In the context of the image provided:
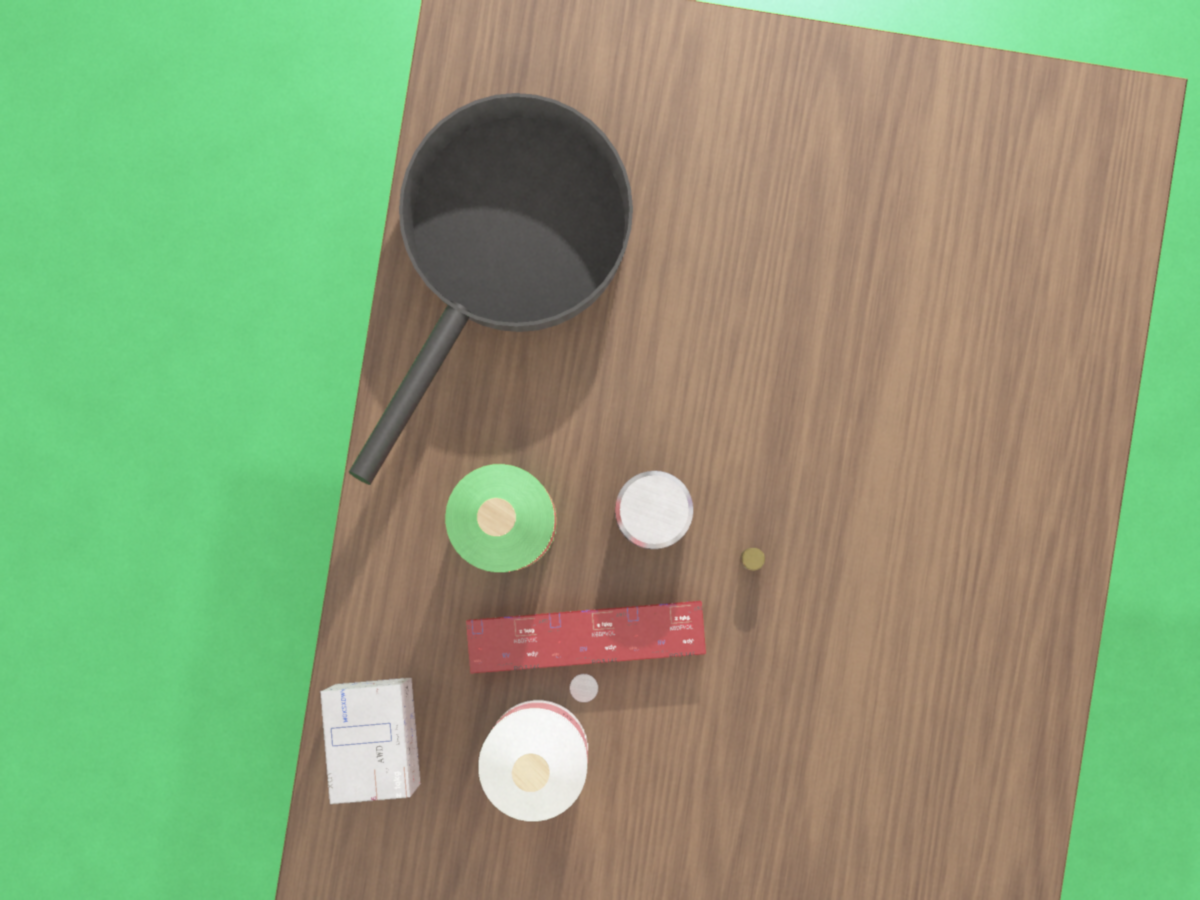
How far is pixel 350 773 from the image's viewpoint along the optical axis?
2762 mm

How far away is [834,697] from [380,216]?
1.06m

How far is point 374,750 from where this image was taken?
2.76 metres

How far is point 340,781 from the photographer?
2.76m

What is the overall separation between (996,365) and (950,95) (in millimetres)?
244

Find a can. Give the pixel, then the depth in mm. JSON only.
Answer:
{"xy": [653, 510], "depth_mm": 2808}

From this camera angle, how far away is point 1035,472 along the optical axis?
115.40 inches

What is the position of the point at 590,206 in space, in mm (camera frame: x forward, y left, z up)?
(2935, 8, 216)

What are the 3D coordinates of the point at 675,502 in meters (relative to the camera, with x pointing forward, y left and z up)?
(2.808, -0.064, -0.045)

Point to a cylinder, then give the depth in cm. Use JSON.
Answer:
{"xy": [752, 559], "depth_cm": 287.7}

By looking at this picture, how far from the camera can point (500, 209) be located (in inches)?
115.54

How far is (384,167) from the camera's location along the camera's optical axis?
3750 millimetres

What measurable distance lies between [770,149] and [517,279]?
25.3cm

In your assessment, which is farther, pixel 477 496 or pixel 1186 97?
pixel 1186 97

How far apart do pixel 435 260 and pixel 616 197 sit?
17.0 centimetres

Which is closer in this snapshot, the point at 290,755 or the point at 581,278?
the point at 581,278

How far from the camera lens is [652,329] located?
293.5cm

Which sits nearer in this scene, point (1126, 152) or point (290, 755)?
point (1126, 152)

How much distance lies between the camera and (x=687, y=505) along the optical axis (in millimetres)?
2808
